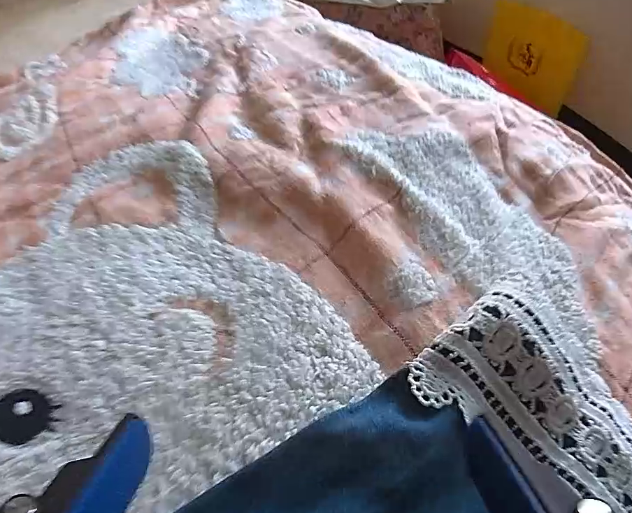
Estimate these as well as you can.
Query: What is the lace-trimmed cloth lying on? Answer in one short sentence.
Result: The lace-trimmed cloth is on a peach and white blanket.
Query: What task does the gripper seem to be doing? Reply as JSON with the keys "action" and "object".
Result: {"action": "handling", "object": "dark blue cloth with white lace trim"}
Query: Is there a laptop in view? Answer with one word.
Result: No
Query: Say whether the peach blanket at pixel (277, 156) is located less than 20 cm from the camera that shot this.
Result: no
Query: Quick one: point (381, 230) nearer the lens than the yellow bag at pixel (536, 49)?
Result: yes
